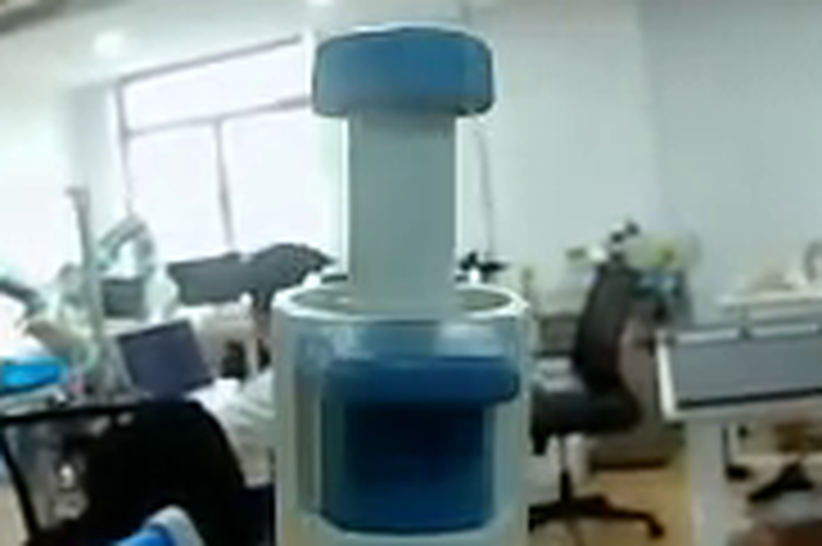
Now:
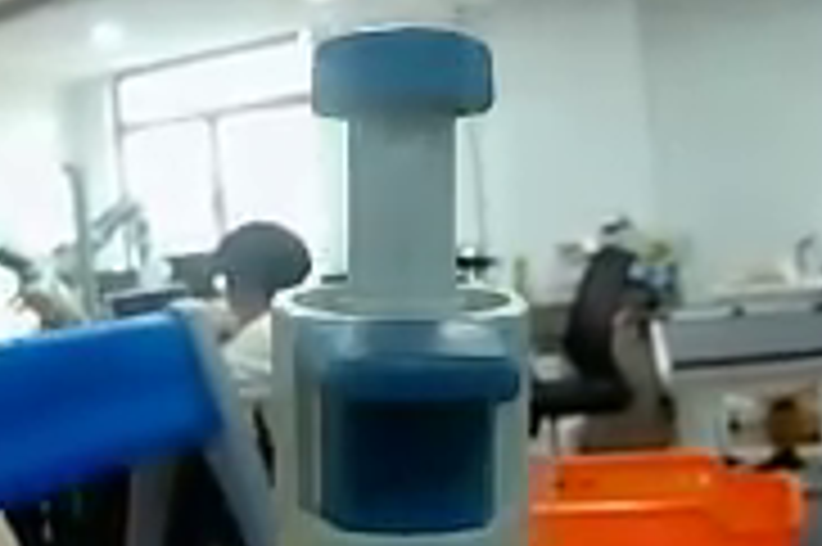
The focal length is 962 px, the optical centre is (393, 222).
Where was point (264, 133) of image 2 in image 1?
[268, 134]
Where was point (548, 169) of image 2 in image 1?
[554, 173]
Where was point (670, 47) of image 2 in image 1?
[676, 47]
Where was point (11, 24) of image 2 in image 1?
[12, 37]
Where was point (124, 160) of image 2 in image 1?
[129, 164]
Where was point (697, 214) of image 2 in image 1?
[704, 215]
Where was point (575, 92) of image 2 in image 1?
[580, 95]
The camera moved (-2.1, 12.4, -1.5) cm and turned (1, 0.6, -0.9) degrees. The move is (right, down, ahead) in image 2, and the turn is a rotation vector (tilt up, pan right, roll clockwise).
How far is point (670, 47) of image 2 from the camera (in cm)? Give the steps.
Match in image 1: (676, 47)
Lens distortion: too large to triangulate
Depth ≈ 540.6 cm
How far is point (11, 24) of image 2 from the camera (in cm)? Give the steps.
Match in image 1: (12, 37)
Lens distortion: too large to triangulate
Depth ≈ 498.0 cm
